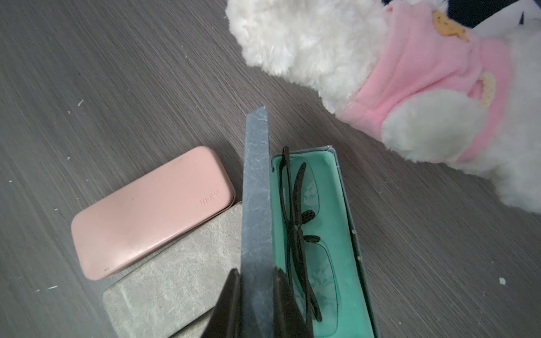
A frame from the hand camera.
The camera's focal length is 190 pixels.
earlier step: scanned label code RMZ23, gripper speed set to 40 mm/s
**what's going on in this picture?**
a dark gripper points down at a grey wood-grain surface with a pair of glasses in an open teal case, a pink case and a grey case beside it, and a white fluffy plush toy in pink clothing at the top right.

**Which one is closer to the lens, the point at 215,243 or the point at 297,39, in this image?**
The point at 297,39.

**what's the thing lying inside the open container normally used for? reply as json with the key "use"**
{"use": "worn on the face to help someone see better"}

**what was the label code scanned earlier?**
it was RMZ23

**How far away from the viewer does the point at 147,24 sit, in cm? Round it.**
26 cm.

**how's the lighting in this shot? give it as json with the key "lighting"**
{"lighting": "fairly dim and soft, with no harsh shadows"}

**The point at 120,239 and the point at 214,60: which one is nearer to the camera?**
The point at 120,239.

